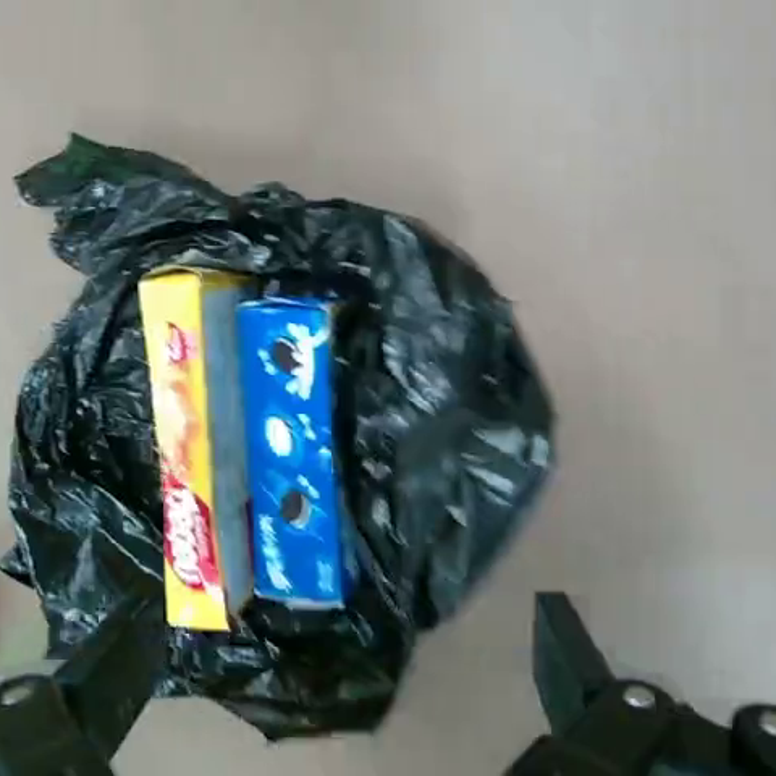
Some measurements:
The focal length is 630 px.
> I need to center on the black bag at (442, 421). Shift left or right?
Right, judging by the image.
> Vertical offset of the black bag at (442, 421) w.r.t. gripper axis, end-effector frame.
2.4 cm up in the wrist view.
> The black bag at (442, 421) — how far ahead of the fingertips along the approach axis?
13.0 cm ahead.
